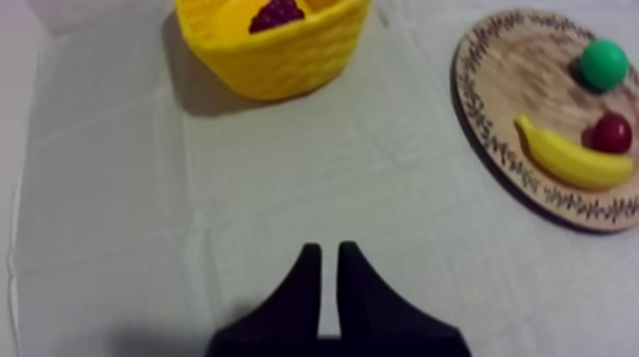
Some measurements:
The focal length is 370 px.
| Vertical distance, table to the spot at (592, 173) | 3.7 centimetres |
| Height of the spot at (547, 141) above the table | 3.6 centimetres |
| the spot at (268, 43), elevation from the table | 10.4 centimetres |
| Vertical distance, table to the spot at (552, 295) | 0.0 centimetres |
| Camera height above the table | 31.7 centimetres |
